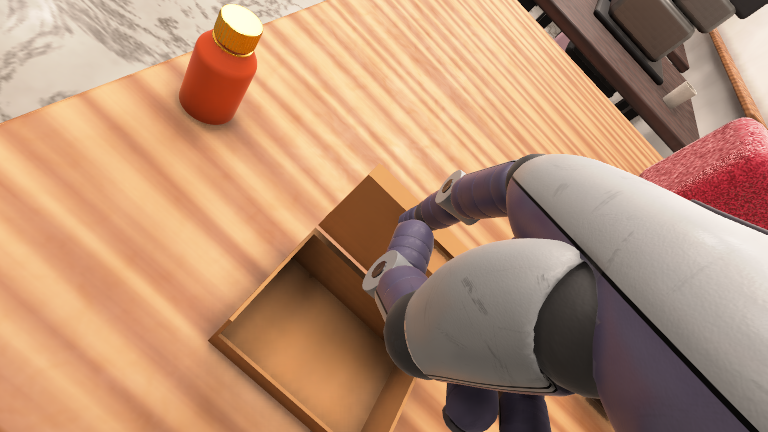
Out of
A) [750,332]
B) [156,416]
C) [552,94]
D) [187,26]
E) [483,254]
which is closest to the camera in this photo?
[750,332]

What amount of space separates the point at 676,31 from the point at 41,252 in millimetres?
2219

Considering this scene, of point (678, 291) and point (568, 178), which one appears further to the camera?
point (568, 178)

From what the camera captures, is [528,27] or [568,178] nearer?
[568,178]

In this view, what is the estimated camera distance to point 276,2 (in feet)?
6.204

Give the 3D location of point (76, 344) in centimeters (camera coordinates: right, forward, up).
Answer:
(-22.3, 31.5, -9.3)

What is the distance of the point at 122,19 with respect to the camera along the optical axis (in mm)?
1391

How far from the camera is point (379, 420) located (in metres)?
0.382

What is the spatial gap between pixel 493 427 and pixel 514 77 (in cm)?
80.1

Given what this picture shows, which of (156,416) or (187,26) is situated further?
(187,26)

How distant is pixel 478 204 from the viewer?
15.7cm

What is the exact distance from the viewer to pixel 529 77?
108.3 centimetres

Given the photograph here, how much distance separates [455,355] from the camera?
3.71 inches

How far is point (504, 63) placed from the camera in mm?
1035

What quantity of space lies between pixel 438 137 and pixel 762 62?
8.136 feet

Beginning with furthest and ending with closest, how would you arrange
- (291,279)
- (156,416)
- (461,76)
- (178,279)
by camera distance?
(461,76) > (291,279) > (178,279) > (156,416)

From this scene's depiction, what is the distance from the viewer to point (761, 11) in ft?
8.813

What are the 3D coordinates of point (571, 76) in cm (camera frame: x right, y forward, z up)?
(55.2, 127.9, 41.1)

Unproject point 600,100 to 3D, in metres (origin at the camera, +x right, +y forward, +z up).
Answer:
(0.661, 1.327, 0.353)

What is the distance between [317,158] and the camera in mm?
540

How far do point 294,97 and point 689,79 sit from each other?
121.68 inches

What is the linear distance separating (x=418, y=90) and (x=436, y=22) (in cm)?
26.9

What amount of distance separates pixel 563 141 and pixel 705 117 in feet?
5.931
